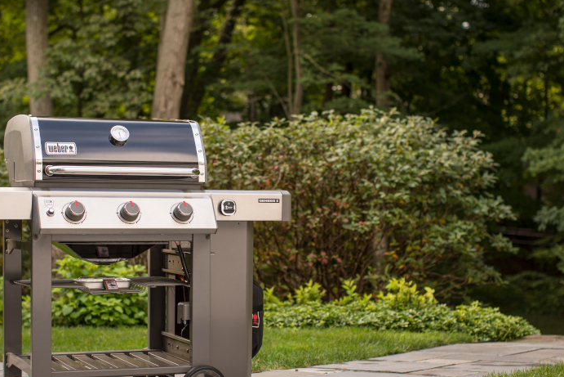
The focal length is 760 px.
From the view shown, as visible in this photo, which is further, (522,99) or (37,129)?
(522,99)

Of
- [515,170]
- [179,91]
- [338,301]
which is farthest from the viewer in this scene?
[515,170]

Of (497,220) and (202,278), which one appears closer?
(202,278)

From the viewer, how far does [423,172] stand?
9603mm

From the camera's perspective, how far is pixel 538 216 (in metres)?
16.6

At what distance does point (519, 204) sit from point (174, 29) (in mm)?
10733

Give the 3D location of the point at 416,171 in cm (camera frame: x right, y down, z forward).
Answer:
(169, -21, 964)

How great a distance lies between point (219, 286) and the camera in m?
4.57

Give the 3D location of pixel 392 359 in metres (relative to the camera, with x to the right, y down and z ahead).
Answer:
(0.96, 1.48, 6.59)

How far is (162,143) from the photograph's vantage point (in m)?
4.40

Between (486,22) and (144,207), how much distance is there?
54.8 ft

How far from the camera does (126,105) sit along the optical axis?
17.4 metres

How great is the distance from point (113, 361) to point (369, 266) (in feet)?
19.1

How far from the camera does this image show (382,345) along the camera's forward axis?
707 centimetres

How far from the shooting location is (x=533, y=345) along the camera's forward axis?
25.1 ft

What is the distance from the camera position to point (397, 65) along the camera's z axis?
19084 millimetres

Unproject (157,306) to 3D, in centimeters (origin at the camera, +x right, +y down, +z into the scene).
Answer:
(-89, 85, 542)

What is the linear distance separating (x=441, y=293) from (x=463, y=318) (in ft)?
6.88

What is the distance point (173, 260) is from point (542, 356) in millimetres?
3499

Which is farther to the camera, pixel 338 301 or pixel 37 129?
pixel 338 301

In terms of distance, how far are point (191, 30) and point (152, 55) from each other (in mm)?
1166

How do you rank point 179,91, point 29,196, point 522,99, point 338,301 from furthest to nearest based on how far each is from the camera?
point 522,99 > point 179,91 > point 338,301 > point 29,196

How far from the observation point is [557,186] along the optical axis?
67.3ft
